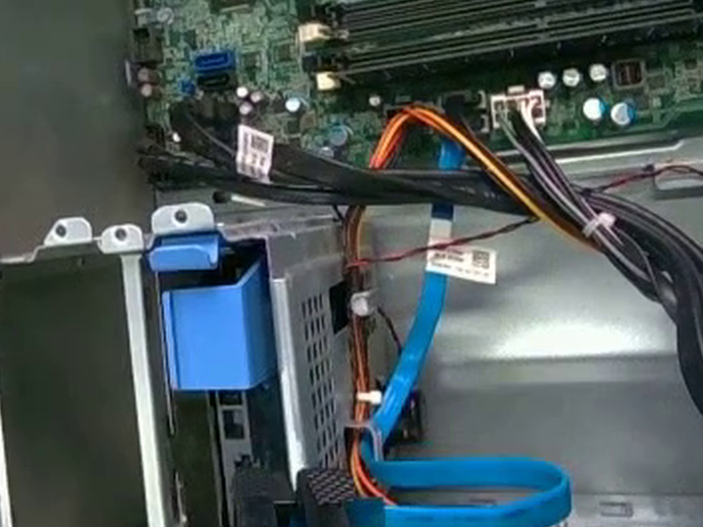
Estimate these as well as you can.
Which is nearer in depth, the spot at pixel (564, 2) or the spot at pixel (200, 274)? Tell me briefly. Should be the spot at pixel (200, 274).
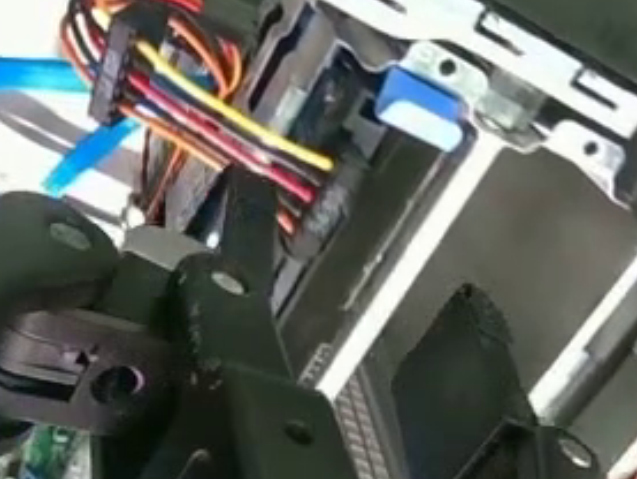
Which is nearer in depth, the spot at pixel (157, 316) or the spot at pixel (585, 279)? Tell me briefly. Should be the spot at pixel (157, 316).
